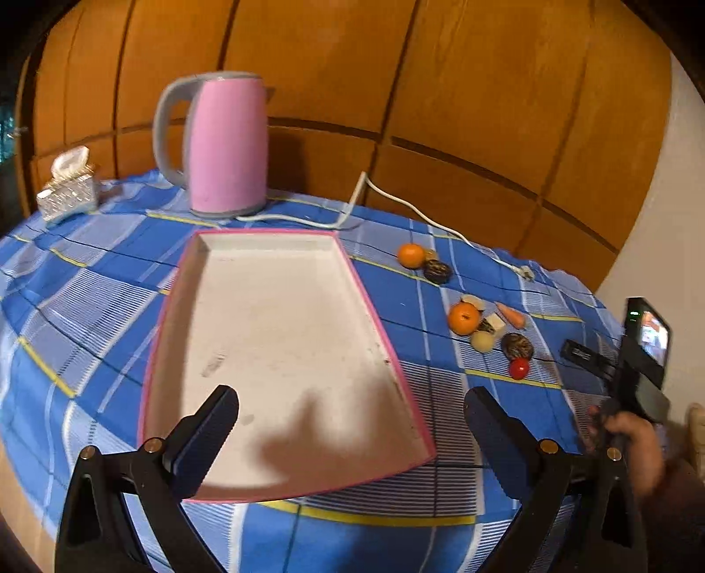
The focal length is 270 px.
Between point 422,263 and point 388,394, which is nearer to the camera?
point 388,394

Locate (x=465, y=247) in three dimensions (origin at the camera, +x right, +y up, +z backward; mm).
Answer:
(222, 115, -477)

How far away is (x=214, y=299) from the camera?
0.257 metres

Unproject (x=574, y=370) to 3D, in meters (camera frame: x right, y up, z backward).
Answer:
(0.350, -0.098, -0.307)

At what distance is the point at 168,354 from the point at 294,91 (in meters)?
0.519

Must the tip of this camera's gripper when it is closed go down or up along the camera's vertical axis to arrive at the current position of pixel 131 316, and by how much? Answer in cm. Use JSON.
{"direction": "up", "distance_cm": 2.5}

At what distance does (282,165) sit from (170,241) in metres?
0.301

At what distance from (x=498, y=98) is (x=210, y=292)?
0.603m

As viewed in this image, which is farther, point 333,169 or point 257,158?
point 333,169

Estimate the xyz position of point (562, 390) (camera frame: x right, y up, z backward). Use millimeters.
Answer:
(284, -111, -268)

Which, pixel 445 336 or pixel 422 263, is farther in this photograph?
pixel 422 263

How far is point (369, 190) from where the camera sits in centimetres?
53.3

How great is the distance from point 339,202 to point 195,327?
0.398 metres

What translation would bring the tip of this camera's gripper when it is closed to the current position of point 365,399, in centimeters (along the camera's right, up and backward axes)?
(1.3, -4.0, -8.2)

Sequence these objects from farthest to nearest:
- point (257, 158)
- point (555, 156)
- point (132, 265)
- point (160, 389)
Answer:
point (555, 156), point (257, 158), point (132, 265), point (160, 389)

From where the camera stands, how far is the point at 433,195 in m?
0.523

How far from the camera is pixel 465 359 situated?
0.280 m

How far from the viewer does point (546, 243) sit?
543 mm

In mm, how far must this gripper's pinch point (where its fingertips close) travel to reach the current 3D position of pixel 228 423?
62

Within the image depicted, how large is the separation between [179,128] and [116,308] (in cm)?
53.5

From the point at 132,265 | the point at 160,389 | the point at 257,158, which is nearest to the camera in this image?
the point at 160,389

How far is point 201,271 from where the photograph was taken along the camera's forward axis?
0.934 ft

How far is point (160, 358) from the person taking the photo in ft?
0.562

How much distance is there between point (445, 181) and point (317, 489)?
56.8 cm

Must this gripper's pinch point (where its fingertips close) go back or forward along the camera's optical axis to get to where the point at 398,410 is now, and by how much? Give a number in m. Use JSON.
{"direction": "forward", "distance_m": 0.067}

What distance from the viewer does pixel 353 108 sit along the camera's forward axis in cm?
42.4

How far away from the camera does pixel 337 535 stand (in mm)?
129
